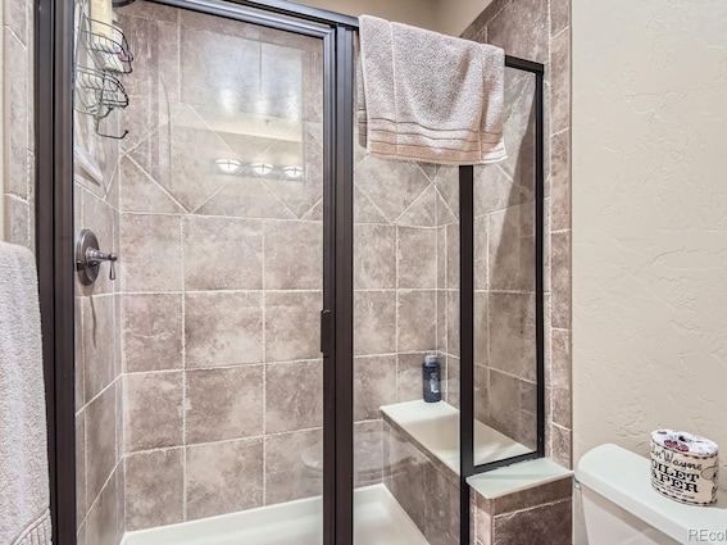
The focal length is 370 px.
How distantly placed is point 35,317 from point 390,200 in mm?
1349

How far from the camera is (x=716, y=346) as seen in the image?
2.85 ft

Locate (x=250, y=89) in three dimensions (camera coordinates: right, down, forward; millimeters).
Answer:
(-484, -784, 1565)

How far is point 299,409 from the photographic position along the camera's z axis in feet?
5.26

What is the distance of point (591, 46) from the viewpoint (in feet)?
3.81

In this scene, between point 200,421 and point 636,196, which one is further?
point 200,421

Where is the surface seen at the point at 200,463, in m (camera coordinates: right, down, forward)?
(-0.69, 0.81, 1.55)

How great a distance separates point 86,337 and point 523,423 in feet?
4.88

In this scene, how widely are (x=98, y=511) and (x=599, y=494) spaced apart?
1.46 meters

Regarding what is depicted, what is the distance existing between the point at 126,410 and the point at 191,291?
529mm

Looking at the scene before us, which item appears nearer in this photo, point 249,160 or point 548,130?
point 548,130

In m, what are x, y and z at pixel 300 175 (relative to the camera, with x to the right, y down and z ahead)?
(-0.27, -0.41, 1.56)

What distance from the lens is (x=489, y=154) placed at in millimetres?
1189

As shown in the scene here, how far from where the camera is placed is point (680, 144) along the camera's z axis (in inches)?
36.7

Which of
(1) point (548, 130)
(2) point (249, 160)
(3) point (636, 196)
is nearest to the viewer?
(3) point (636, 196)

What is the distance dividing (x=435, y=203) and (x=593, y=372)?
0.91 meters

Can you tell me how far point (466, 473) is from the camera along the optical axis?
48.6 inches

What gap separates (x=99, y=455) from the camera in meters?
1.19

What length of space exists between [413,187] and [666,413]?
1.20m

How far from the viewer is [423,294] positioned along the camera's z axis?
70.7 inches

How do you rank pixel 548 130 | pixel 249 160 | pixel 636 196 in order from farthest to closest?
pixel 249 160
pixel 548 130
pixel 636 196

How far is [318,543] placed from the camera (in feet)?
4.23
